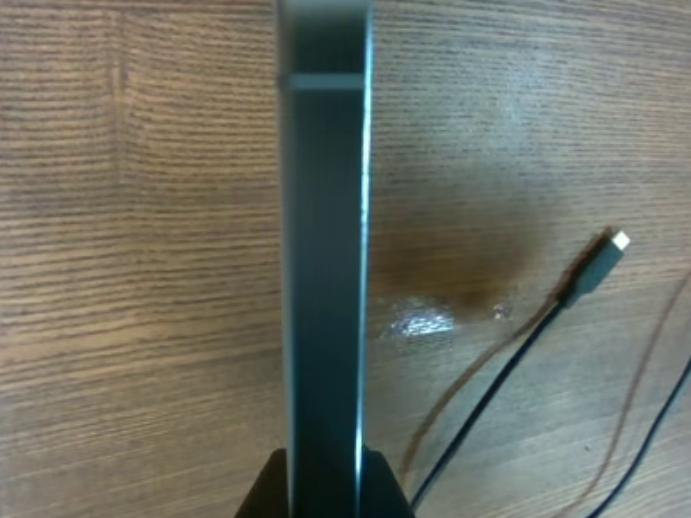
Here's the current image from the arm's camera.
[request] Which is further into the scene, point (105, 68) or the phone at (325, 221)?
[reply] Point (105, 68)
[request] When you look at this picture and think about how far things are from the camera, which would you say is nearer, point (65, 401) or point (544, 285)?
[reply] Point (65, 401)
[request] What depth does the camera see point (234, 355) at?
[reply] Approximately 19.2 cm
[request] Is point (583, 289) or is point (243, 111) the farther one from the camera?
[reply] Point (583, 289)
